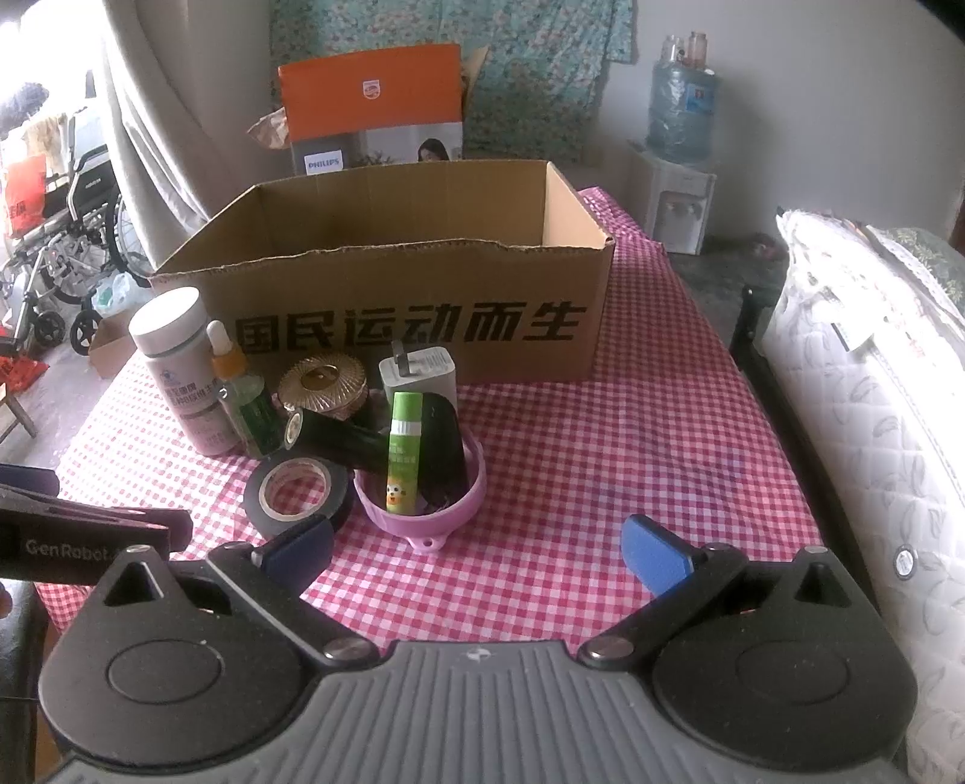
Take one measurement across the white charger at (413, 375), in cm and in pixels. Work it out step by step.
Real size ≈ 4.3 cm
Edge pixels: (380, 375), (455, 376)
Apparent size = √((455 - 380)² + (376 - 375)²) = 75 px
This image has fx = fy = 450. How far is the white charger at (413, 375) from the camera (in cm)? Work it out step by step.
Distance from the camera = focal length · real size / apparent size = 450 · 4.3 / 75 = 25.8 cm
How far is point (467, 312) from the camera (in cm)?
26.8
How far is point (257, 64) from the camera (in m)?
1.086
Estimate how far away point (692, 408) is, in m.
0.295
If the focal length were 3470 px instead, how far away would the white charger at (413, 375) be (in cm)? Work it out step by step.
Distance from the camera = focal length · real size / apparent size = 3470 · 4.3 / 75 = 198.9 cm
